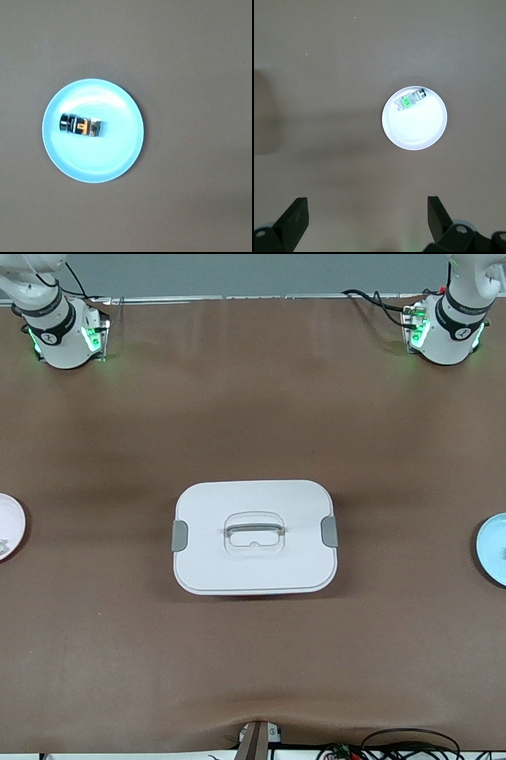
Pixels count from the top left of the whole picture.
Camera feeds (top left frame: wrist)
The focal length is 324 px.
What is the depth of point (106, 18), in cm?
55.9
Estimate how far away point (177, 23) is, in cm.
55.0
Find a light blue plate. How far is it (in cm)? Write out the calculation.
Position in the image: (105, 159)
Edges: (56, 93), (129, 167)
Apparent span = √((129 − 56)² + (167 − 93)²) = 104 px
Real span ≈ 18.5 cm
Depth = focal length × real span / apparent span = 324 × 18.5 / 104 = 57.6 cm
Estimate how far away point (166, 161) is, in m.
0.588
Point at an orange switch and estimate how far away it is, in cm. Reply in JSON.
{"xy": [82, 125], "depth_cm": 55.8}
